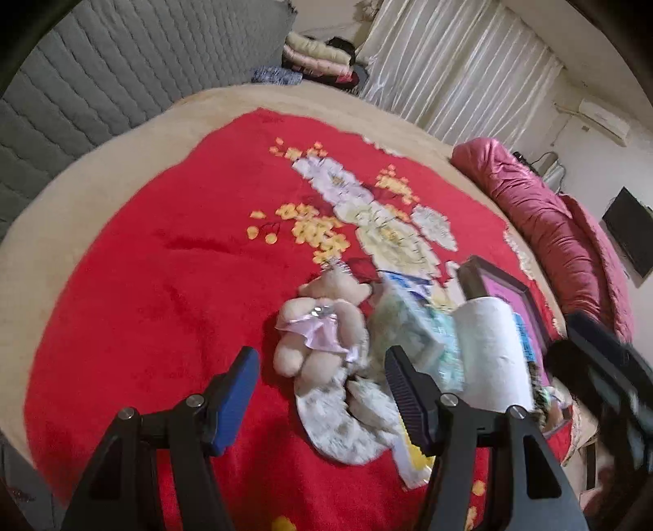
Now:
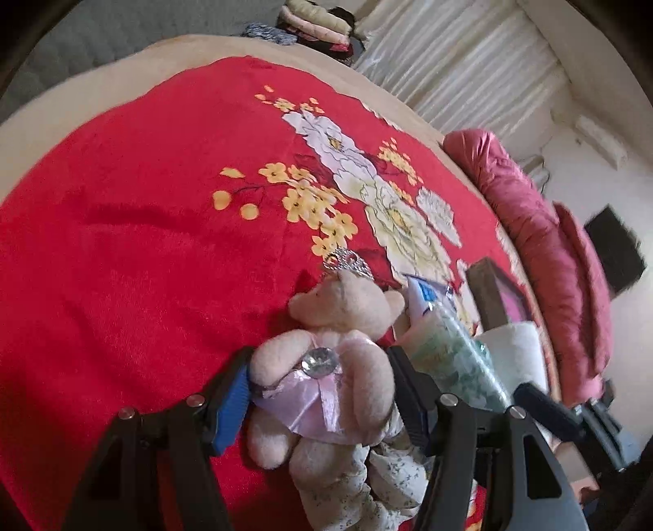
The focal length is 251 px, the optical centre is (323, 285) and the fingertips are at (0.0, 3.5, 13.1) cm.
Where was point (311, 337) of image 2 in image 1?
[314, 301]
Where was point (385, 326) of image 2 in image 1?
[362, 298]
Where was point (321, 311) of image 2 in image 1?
[320, 289]
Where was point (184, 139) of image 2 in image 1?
[223, 192]
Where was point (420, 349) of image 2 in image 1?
[380, 312]
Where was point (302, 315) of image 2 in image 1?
[307, 292]
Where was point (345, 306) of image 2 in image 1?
[335, 287]
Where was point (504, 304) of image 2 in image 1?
[488, 291]
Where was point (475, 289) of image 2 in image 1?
[464, 283]
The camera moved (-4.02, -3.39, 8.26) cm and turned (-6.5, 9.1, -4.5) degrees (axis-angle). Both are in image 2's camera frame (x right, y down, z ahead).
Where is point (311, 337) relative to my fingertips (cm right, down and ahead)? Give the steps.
Match in image 1: (314, 301)
Lens distortion: small
With the camera's turn undone = (314, 301) rotated by (6.5, -9.1, 4.5) degrees = (273, 270)
Parallax in y = 270 - 337 = -67 px
Pixels from centre = 270 - 285 = -15 px
Depth = (focal length * move down - pixels from centre * move ahead) / parallax = (251 * (-3.39) - (-15) * 8.26) / (-67) = (-850.89 - (-123.9)) / (-67) = -726.99 / (-67) = 10.9 cm
Right of the camera = (x - centre x) * depth / focal length = (311 - 323) * 10.9 / 251 = -0.5 cm
Down from the camera = (y - centre y) * depth / focal length = (337 - 285) * 10.9 / 251 = 2.3 cm
Offset = (right, down, depth) - fingertips = (-0.5, 2.3, 10.9) - (0.0, 3.5, 13.1) = (-0.5, -1.2, -2.2) cm
Between the fingers? maybe
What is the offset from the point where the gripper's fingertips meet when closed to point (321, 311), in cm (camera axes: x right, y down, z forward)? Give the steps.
Match in image 1: (320, 289)
Lens distortion: small
With the camera's turn undone = (320, 289) rotated by (6.5, -9.1, 4.5) degrees = (280, 258)
Parallax in y = 258 - 311 = -53 px
Pixels from centre = 258 - 285 = -27 px
Depth = (focal length * move down - pixels from centre * move ahead) / parallax = (251 * (-3.39) - (-27) * 8.26) / (-53) = (-850.89 - (-223.02)) / (-53) = -627.87 / (-53) = 11.8 cm
Right of the camera = (x - centre x) * depth / focal length = (321 - 323) * 11.8 / 251 = -0.1 cm
Down from the camera = (y - centre y) * depth / focal length = (311 - 285) * 11.8 / 251 = 1.2 cm
Offset = (right, down, depth) - fingertips = (-0.1, 1.2, 11.8) - (0.0, 3.5, 13.1) = (-0.1, -2.3, -1.3) cm
Between the fingers? no
